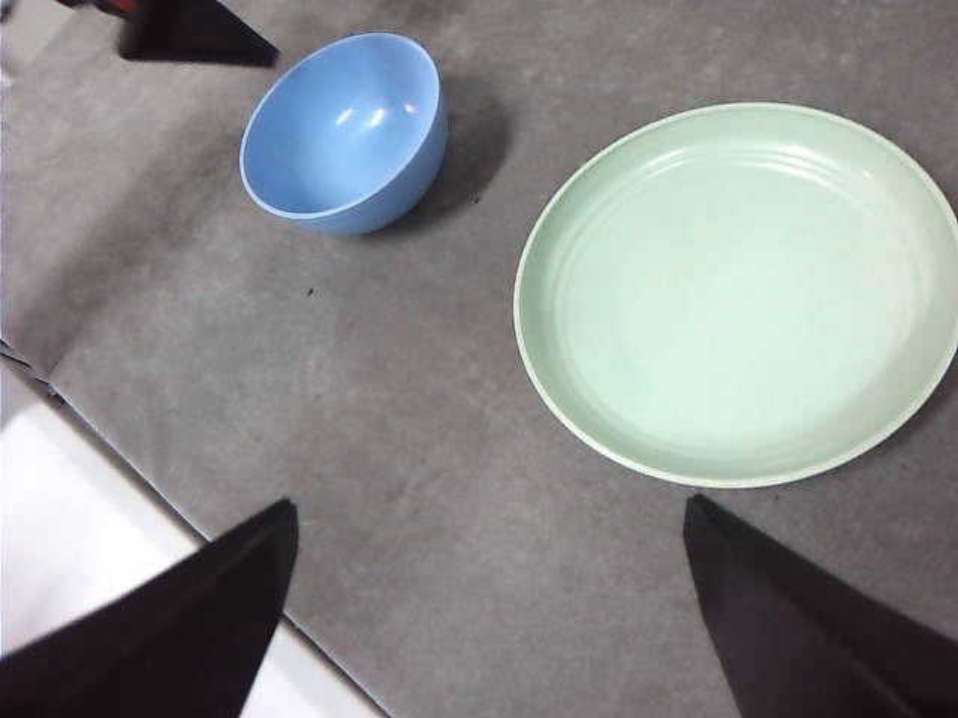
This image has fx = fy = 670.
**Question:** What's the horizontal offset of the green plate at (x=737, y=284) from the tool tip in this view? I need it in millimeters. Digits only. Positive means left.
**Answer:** -122

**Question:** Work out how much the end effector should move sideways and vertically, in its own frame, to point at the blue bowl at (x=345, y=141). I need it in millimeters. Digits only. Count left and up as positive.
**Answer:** (+102, +42)

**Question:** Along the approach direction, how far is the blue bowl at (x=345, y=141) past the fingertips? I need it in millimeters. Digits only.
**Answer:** 392

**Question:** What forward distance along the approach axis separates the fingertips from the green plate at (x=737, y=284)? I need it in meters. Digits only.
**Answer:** 0.223

